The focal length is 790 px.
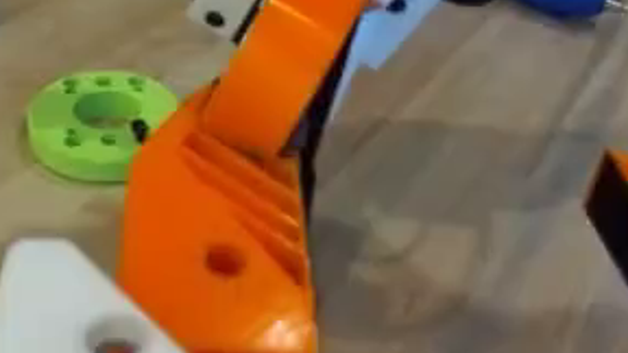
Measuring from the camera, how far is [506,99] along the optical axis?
0.545m

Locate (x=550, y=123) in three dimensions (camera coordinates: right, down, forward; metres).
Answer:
(0.150, -0.035, 0.528)

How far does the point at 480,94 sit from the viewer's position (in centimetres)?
54.6

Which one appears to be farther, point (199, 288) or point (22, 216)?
point (22, 216)

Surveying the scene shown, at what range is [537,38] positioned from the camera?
619 millimetres

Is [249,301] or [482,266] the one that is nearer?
[249,301]

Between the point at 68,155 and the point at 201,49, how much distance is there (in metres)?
0.163

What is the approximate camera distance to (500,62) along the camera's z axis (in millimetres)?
584

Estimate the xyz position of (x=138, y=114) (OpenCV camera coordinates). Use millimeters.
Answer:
(-102, -36, 451)

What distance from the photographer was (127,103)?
455mm

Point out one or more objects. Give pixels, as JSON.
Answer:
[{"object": "holder", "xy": [66, 345]}]

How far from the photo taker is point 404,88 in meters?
0.537

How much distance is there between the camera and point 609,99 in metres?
0.563

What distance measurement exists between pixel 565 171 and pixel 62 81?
0.992 feet

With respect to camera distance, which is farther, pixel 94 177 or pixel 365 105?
pixel 365 105

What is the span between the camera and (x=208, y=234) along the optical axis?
5.95 inches

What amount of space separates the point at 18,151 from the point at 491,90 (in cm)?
31.1

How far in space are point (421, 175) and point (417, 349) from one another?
0.127 meters
